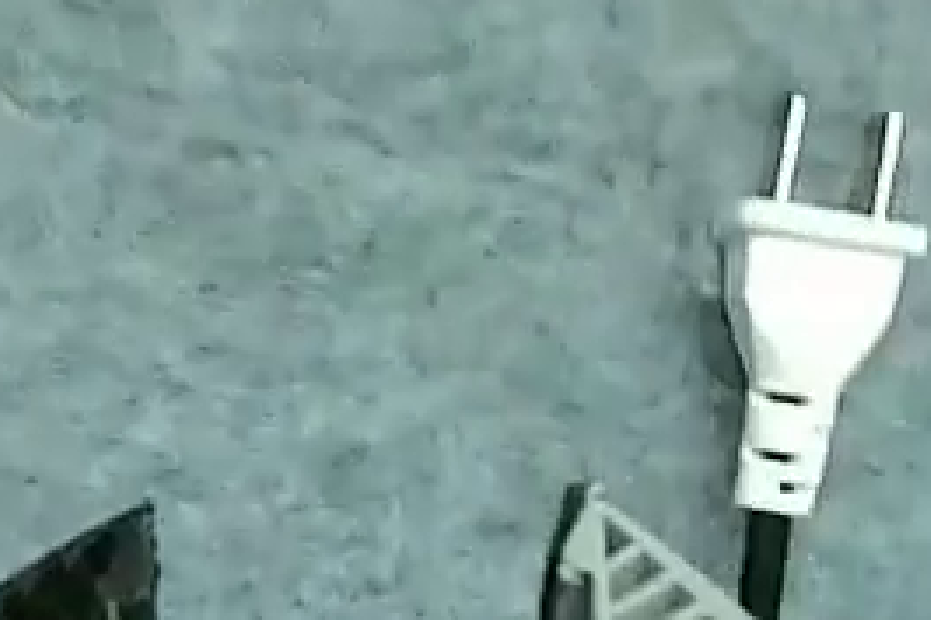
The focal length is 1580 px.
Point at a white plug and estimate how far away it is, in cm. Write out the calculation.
Location: (813, 274)
Edges: (726, 269), (880, 337)
Apparent size = √((880 - 726)² + (337 - 269)²) = 168 px
Real size ≈ 2.0 cm
Distance = focal length × real size / apparent size = 1580 × 2.0 / 168 = 18.8 cm
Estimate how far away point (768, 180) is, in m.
0.20
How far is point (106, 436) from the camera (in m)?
0.21
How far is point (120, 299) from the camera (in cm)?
20.4
